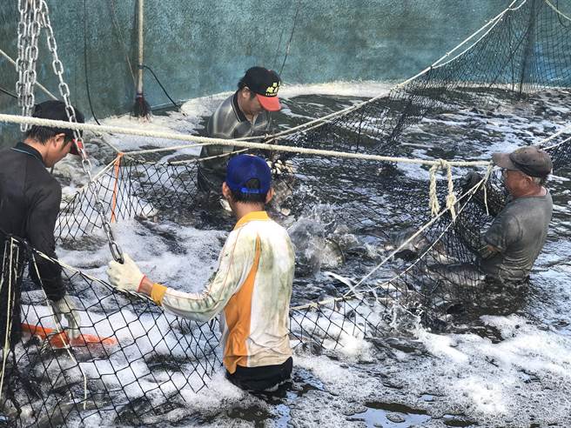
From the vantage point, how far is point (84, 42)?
932 centimetres

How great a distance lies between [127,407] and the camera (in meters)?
4.27

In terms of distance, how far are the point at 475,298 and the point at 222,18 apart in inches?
299

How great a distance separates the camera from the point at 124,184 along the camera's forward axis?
7.95 metres

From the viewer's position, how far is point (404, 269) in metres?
6.57

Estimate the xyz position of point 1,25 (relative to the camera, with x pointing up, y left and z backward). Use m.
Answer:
(2.33, 3.51, -7.57)

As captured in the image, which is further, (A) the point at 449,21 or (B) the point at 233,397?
(A) the point at 449,21

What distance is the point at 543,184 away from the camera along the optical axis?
5.98 metres

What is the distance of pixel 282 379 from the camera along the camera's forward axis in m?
4.41

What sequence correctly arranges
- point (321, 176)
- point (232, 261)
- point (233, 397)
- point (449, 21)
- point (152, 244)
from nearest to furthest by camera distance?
point (232, 261)
point (233, 397)
point (152, 244)
point (321, 176)
point (449, 21)

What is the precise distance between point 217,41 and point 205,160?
5.11 m

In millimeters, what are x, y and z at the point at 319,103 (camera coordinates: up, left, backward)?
(2229, -691, -12305)

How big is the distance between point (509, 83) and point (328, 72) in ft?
14.9

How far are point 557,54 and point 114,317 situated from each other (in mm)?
13461

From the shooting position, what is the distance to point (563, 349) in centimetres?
546

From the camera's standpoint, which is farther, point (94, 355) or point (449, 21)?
point (449, 21)

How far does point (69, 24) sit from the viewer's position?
9.02 meters

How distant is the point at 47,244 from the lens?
3.91 m

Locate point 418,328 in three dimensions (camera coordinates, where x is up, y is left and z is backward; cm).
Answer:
(-104, -121, -559)

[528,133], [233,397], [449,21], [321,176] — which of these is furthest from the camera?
[449,21]

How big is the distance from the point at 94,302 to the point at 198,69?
6.75 meters

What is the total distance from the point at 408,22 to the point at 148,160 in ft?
25.3

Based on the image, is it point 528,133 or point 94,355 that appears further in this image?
point 528,133
